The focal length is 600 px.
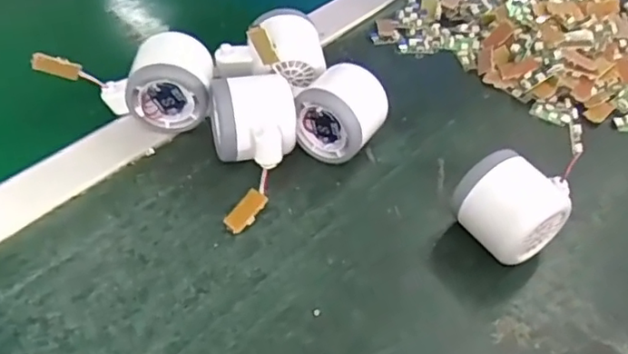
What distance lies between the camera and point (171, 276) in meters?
0.37

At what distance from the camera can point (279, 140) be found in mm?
398

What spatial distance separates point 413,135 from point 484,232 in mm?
121

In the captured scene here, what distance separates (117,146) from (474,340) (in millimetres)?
282

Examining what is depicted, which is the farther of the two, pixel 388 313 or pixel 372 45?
pixel 372 45

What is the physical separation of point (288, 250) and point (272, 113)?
94mm

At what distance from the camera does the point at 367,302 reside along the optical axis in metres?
0.37

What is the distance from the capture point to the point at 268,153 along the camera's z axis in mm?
394

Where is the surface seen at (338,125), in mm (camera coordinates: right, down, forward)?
(17, -36, 422)

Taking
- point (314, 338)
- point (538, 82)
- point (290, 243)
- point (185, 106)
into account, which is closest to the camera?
point (314, 338)

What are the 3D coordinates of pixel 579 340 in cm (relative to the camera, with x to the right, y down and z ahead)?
(15.9, 9.8, 35.8)

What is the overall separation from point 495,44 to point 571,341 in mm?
284

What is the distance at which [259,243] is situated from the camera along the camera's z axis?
393 millimetres

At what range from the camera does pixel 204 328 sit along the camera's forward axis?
0.35 metres

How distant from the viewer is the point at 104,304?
35.7 cm

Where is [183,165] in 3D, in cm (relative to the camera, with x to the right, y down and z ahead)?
(-9.5, -0.8, 43.5)

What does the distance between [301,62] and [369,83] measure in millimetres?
58

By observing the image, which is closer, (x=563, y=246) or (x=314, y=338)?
(x=314, y=338)

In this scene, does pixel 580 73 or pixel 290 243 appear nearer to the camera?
pixel 290 243

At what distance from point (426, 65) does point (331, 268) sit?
238mm

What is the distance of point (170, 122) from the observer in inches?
17.64

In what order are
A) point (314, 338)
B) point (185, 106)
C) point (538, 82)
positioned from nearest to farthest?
point (314, 338), point (185, 106), point (538, 82)

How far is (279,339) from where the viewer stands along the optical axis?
1.141ft
